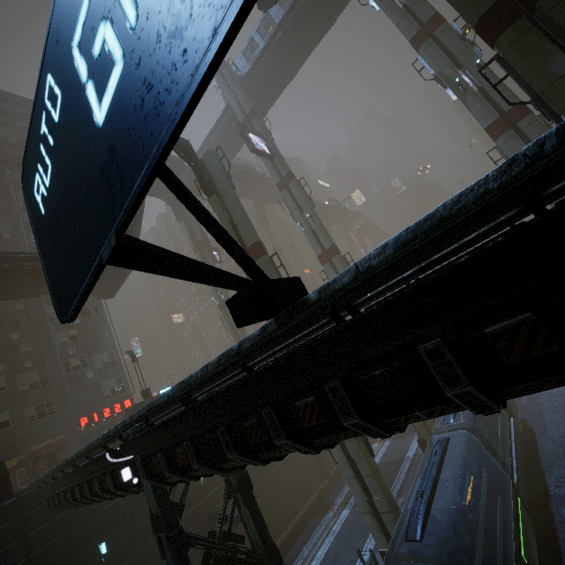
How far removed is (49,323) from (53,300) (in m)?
31.9

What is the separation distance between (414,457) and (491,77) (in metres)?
28.7

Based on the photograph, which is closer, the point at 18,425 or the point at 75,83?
the point at 75,83

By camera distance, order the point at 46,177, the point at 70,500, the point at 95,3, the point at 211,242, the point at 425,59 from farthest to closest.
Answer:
the point at 211,242
the point at 425,59
the point at 70,500
the point at 46,177
the point at 95,3

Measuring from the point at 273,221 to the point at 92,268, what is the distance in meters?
69.7

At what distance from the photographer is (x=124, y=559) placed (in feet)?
53.4

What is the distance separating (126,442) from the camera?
7.46 m

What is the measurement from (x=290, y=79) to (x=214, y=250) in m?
23.9

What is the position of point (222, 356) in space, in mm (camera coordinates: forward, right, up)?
(3562, -751, -930)

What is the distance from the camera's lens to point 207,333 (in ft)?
230

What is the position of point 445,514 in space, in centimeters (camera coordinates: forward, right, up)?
(1188, 685, -974)

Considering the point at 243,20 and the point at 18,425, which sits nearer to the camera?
the point at 243,20

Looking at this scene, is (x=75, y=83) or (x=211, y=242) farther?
(x=211, y=242)

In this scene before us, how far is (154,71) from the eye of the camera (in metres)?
1.48

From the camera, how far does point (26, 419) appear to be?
968 inches

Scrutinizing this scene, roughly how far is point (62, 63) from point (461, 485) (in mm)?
16744

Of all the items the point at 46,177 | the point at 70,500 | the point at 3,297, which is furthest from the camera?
the point at 3,297

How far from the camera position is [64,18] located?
2141mm

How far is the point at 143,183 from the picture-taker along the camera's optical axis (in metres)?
1.65

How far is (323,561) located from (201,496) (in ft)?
29.8

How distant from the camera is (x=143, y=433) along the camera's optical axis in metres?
6.80

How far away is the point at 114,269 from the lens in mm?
25219

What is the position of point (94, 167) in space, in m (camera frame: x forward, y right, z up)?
(2.05, -1.37, 0.84)
